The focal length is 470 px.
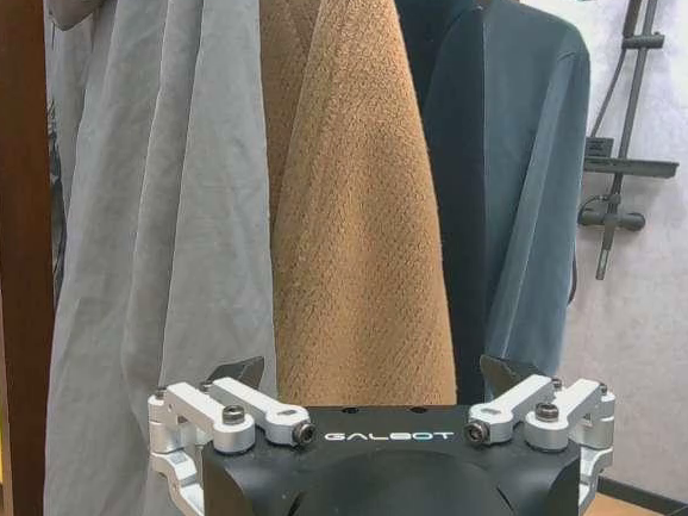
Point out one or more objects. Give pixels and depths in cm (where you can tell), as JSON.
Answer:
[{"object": "tan coat", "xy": [348, 228], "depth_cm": 27.8}, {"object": "garment", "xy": [537, 179]}]

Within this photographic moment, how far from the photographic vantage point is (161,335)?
24.9cm

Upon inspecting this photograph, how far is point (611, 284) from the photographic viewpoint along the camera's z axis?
1.527m

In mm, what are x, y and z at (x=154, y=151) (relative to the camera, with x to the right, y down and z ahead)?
(-92, -51, 229)

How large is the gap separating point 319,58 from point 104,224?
17.1 centimetres

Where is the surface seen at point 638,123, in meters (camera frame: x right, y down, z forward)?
(0.918, -0.419, 1.439)

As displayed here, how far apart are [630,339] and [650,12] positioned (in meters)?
1.001

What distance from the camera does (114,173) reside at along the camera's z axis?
11.61 inches

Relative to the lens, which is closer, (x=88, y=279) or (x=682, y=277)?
(x=88, y=279)

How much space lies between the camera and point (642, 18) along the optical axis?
1374mm

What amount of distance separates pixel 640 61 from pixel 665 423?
1.144 m

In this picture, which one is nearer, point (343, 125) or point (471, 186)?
point (343, 125)

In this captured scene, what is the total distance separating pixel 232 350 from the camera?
23.1cm

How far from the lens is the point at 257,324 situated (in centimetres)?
23.8

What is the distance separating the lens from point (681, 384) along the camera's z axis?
1470 millimetres

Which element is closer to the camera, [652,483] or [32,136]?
[32,136]

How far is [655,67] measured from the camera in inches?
55.20

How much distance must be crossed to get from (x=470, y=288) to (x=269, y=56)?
246mm
